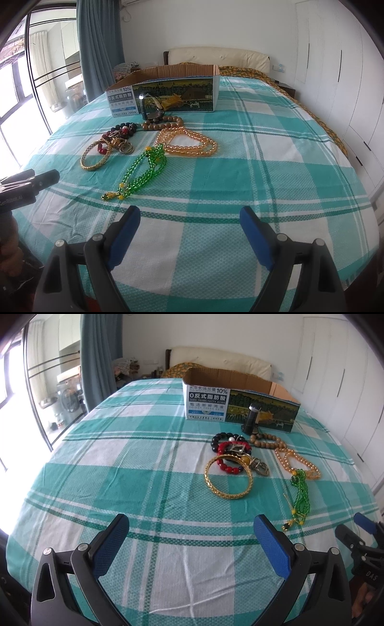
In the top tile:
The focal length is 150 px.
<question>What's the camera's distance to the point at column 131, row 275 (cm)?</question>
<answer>Roughly 10.0 cm.</answer>
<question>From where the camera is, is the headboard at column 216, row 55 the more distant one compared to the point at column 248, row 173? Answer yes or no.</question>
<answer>Yes.</answer>
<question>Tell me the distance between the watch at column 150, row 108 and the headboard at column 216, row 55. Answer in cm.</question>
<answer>Roughly 221.3 cm.</answer>
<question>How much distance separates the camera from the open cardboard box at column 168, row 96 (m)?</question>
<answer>Roughly 0.306 m.</answer>
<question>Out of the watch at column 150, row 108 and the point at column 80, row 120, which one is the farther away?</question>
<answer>The point at column 80, row 120.</answer>
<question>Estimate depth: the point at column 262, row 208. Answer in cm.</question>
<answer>Roughly 14.4 cm.</answer>
